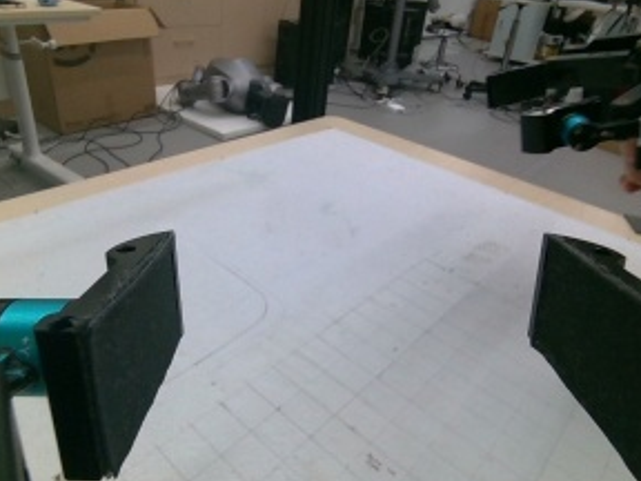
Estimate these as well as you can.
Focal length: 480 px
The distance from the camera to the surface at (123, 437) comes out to 0.073 metres.
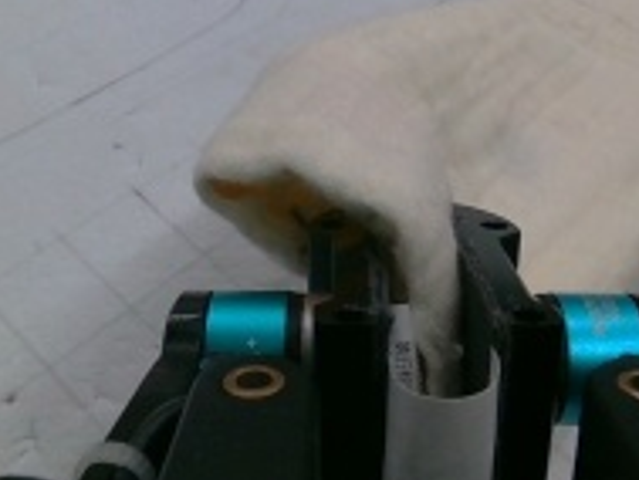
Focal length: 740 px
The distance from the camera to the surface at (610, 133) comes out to 0.187 metres.
